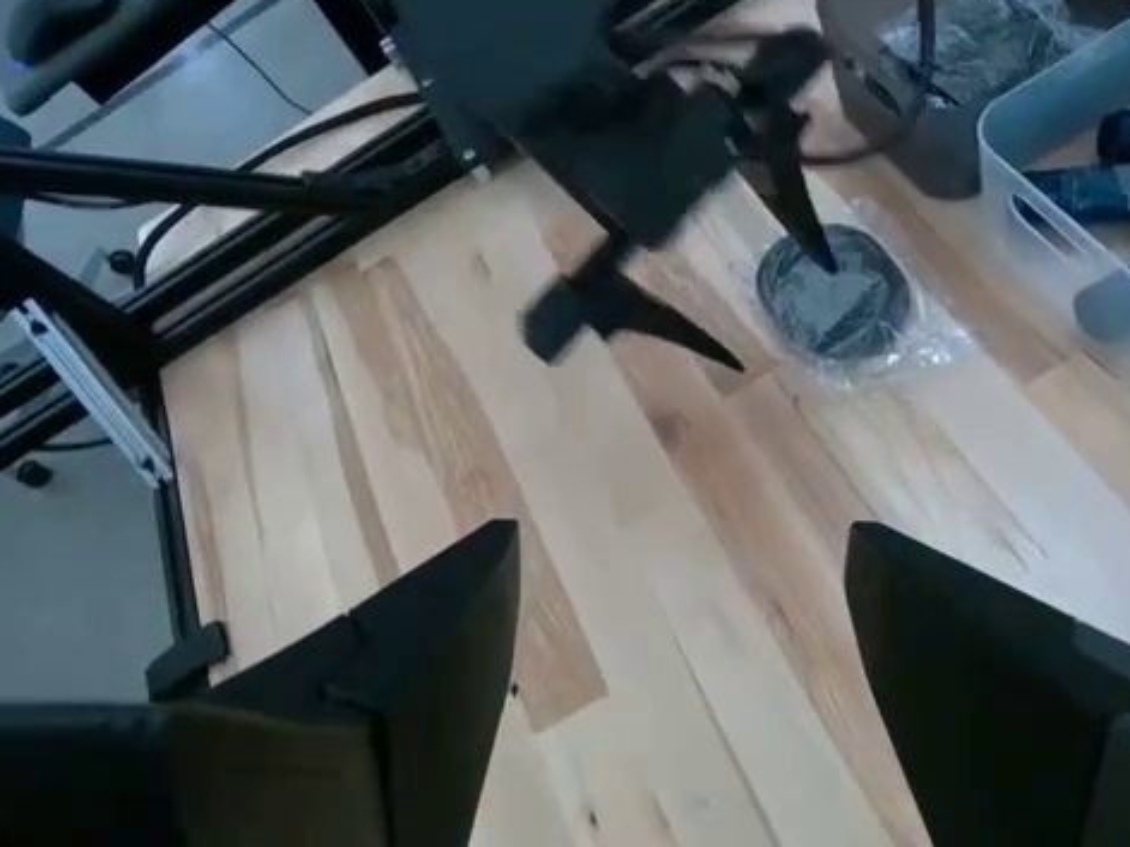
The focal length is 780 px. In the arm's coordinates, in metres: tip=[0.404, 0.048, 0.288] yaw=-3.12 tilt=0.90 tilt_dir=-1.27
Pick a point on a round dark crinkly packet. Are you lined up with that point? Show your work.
Round dark crinkly packet: pixel (836, 310)
Where the gripper would land if it went straight down: (843, 749)
Offset right in the image ≈ 0.027 m
Offset up in the image ≈ 0.236 m
Image right, in the arm's axes = (cos(yaw), sin(yaw)) = (cos(-3.12), sin(-3.12)) = (-1.000, -0.022)
Image up, in the arm's axes = (-sin(yaw), cos(yaw)) = (0.022, -1.000)
Move = offset right × image right + offset up × image up = 0.027 × (-1.000, -0.022) + 0.236 × (0.022, -1.000) = (-0.022, -0.237) m
Goal = tip + move = (0.404, 0.048) + (-0.022, -0.237) = (0.382, -0.189) m
Distance to move = √((-0.022)² + (-0.237)²) = 0.238 m
Lined up (within 0.02 m)? 0.238 ≥ 0.02, so no
